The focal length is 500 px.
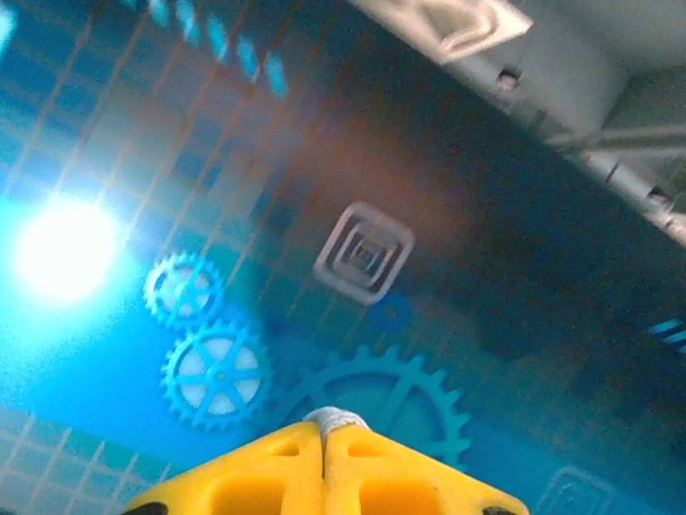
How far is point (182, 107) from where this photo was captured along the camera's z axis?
0.479 meters

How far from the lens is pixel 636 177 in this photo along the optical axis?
382.9cm

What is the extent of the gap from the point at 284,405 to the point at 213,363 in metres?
0.096

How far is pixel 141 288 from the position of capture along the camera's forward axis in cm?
49.6

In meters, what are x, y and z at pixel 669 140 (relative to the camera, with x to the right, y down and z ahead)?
(1.935, -0.694, 3.062)

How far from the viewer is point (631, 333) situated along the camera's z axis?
2.196ft

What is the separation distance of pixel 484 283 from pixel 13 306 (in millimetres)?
504

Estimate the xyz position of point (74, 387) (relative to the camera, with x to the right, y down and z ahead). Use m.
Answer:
(-0.274, 0.133, 0.492)

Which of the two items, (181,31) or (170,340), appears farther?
(170,340)

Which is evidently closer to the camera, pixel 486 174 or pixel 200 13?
pixel 200 13

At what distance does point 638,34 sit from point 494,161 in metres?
3.047

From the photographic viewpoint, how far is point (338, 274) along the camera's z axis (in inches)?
21.81

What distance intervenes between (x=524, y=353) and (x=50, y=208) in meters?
0.557

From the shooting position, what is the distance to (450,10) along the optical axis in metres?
2.336

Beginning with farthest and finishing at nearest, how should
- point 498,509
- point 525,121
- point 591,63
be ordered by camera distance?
point 591,63 > point 525,121 > point 498,509

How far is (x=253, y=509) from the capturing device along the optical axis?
7.1 centimetres

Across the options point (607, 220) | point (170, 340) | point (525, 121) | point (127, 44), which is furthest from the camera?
point (607, 220)

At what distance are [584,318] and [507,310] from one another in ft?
0.365

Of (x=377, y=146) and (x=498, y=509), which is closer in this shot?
(x=498, y=509)

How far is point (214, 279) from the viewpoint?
0.517 m

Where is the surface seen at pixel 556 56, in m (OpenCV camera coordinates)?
(1.273, -1.202, 3.069)

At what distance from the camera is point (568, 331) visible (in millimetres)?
645

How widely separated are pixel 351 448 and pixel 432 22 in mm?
2692
